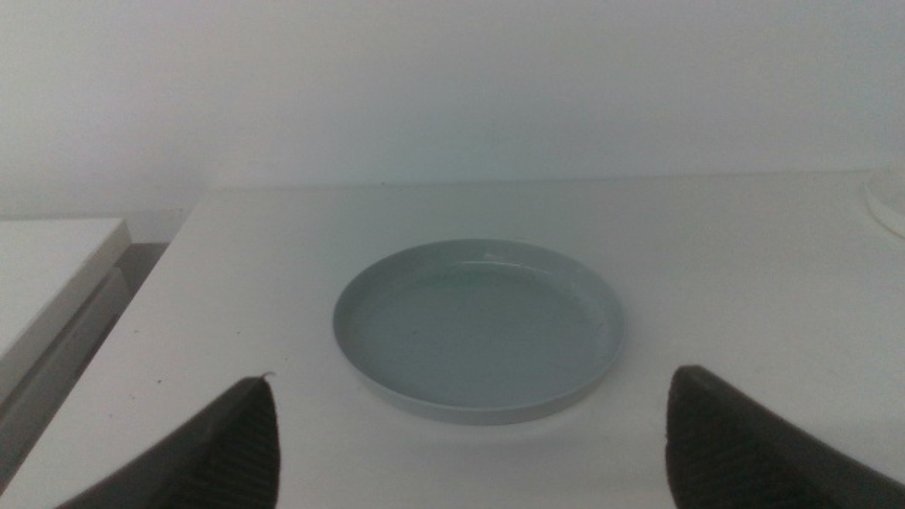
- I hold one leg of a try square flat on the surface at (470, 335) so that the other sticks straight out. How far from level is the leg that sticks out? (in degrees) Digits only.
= 89
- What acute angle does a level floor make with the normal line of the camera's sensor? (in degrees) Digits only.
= 30
